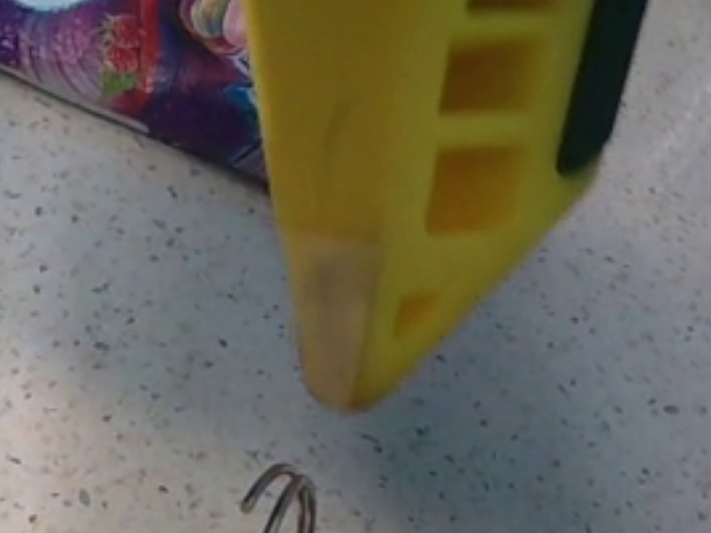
1. Depth order question: does the purple snack packet at x=110, y=11 come after the spot at pixel x=603, y=237 going away from the camera?
(A) Yes (B) No
B
2. Give me the depth of the spot at pixel x=388, y=107.
(A) 227 millimetres (B) 49 millimetres (C) 106 millimetres
C
3. Give me the depth of the spot at pixel x=553, y=144.
(A) 112 millimetres (B) 52 millimetres
A
4. For the spot at pixel x=245, y=133 and the spot at pixel x=433, y=250, whose distance to the camera is larger?
(A) the spot at pixel x=245, y=133 (B) the spot at pixel x=433, y=250
A
